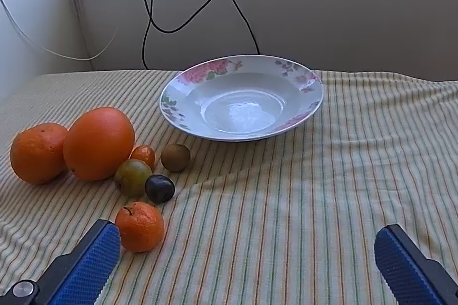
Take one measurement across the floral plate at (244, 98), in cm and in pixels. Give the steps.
Actual size ≈ 17.3 cm
Edge pixels: (159, 102), (323, 94)
Size in pixels = √((323 − 159)² + (102 − 94)²) = 164 px
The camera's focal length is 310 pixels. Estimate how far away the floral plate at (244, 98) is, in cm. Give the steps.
Depth = focal length × actual size ÷ size in pixels = 310 × 17.3 ÷ 164 = 32.7 cm
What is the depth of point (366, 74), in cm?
39.2
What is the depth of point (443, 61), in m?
0.538
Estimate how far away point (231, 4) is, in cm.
55.6
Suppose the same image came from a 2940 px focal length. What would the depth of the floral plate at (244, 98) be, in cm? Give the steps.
Depth = focal length × actual size ÷ size in pixels = 2940 × 17.3 ÷ 164 = 310.1 cm
